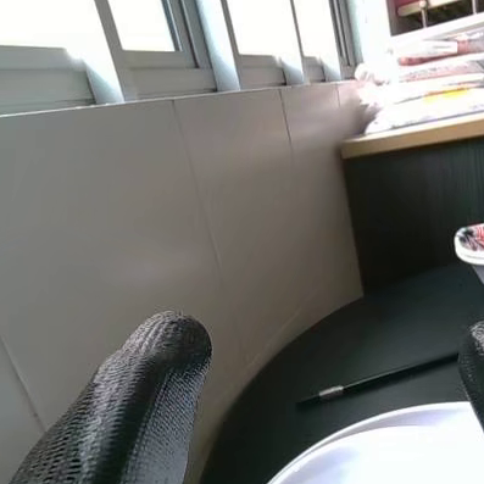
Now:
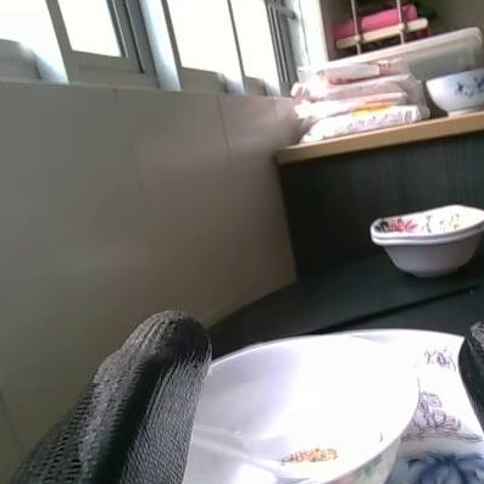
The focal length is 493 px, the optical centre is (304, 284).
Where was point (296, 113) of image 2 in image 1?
[360, 98]
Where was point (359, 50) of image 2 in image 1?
[424, 17]
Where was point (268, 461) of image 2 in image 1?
out of view
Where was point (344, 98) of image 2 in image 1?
[415, 80]
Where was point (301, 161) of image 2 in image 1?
[368, 155]
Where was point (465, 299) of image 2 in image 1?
out of view
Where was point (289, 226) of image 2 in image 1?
[354, 225]
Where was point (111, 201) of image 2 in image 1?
[173, 234]
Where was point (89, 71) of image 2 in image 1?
[141, 72]
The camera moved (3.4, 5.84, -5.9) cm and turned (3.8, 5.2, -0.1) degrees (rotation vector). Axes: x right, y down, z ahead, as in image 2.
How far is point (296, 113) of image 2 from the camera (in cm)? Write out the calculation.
In image 1: (360, 98)
Lens distortion: small
Corrected for the turn = (360, 98) rotated by (-3.8, -5.2, 0.1) degrees = (315, 136)
Disparity in y = 136 - 113 = 23 px
Pixels from centre = 136 - 284 = -148 px
Depth = (focal length * move down - pixels from centre * move ahead) / disparity = (493 * 5.84 - (-148) * (-5.9)) / 23 = (2879.12 - 873.2) / 23 = 2005.92 / 23 = 87.2 cm
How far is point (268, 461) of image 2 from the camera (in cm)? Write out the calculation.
In image 1: out of view, so can't triangulate
Depth by eye ~ 26.2 cm
